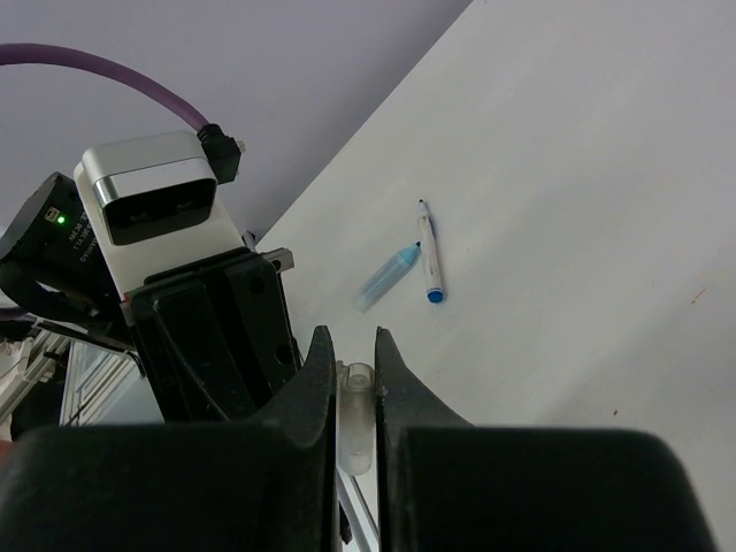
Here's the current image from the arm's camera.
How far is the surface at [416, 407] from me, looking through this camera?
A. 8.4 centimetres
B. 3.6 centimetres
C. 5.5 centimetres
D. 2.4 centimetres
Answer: A
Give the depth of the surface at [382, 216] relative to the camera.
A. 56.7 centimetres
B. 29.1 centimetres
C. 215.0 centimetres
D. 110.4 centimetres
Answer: A
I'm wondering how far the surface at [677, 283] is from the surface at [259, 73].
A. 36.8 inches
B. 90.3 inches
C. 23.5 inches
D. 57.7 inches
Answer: C
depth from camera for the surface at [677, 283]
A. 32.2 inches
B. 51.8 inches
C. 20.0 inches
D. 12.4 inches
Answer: D
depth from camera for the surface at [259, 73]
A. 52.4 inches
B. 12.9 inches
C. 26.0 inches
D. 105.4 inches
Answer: C
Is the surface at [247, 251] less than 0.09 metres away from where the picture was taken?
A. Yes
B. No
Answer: B
